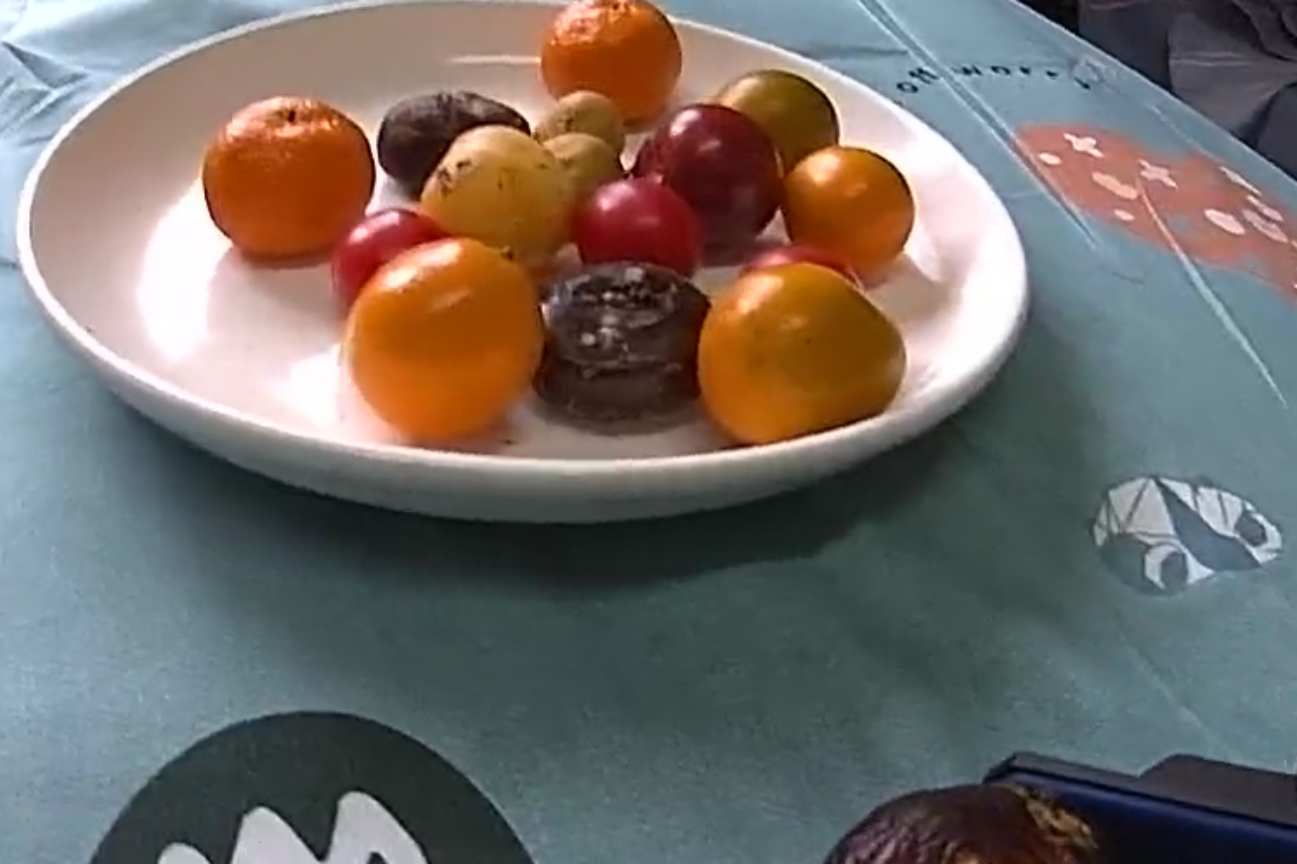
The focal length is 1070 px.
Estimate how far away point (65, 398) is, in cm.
20.5
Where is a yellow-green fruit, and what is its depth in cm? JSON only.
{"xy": [496, 191], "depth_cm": 22.6}
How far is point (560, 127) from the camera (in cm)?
27.6
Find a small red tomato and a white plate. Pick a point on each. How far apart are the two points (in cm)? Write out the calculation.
Small red tomato: at (632, 222), depth ~ 23.5 cm
White plate: at (217, 347), depth ~ 21.7 cm
Offset in the image plane ~ 9.7 cm
Depth offset = 23.5 - 21.7 = 1.8 cm
Distance = sqrt(offset in the image plane**2 + depth offset**2) = sqrt(9.7**2 + 1.8**2) = 9.9 cm
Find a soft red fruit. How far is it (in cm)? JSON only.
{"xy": [708, 151], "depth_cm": 25.1}
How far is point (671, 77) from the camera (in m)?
0.317
